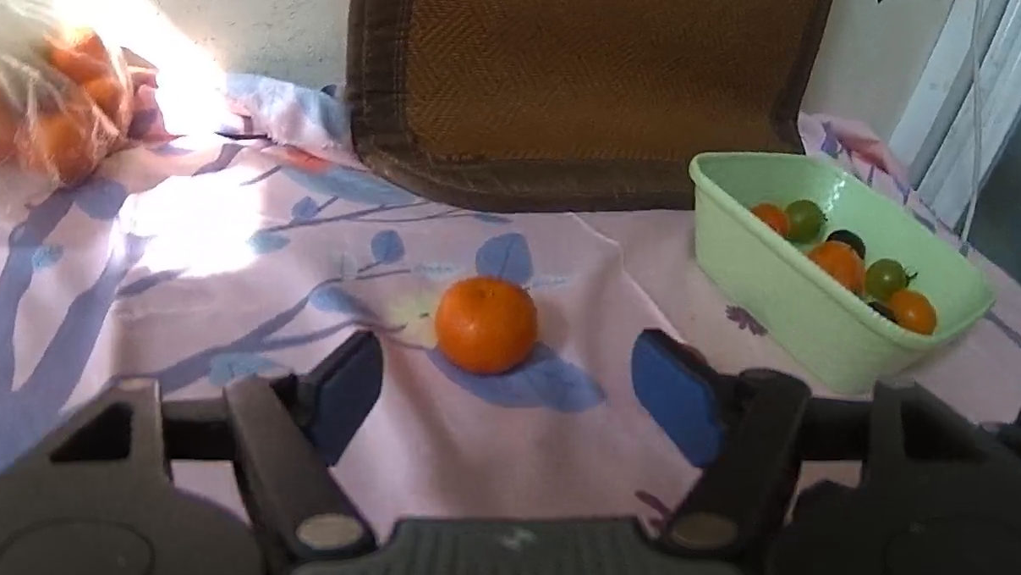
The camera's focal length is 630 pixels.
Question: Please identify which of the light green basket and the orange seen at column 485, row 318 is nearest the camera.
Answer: orange

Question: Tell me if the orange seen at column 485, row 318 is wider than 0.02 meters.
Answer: yes

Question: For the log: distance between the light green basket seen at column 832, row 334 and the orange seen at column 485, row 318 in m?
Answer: 0.164

